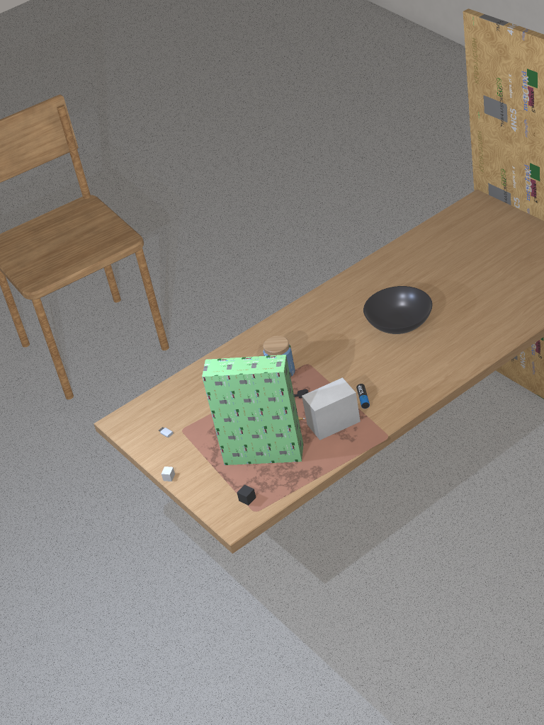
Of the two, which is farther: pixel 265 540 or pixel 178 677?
pixel 265 540

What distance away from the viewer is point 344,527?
12.043 feet

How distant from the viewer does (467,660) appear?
325.4 centimetres

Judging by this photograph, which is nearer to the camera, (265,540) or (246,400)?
(246,400)

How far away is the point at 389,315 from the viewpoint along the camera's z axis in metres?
3.288

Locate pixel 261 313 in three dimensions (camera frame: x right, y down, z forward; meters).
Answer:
(-0.037, -0.176, 4.517)

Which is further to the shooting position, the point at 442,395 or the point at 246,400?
the point at 442,395

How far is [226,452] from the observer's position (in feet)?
9.622

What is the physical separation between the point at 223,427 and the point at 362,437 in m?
0.333

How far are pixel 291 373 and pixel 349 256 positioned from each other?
1619mm

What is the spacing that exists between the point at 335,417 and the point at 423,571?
2.487 ft

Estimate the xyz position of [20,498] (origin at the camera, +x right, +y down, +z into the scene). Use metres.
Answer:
(-0.794, 0.428, 3.979)

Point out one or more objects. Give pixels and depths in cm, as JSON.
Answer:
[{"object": "cube", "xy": [246, 495], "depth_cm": 283.5}, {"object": "block", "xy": [168, 474], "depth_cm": 293.5}]

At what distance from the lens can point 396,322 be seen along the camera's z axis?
10.702 feet

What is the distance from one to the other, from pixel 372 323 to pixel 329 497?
2.523 feet

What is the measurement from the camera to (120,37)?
6.489 metres

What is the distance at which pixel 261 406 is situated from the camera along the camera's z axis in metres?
2.827

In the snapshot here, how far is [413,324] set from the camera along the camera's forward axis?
3.167 m
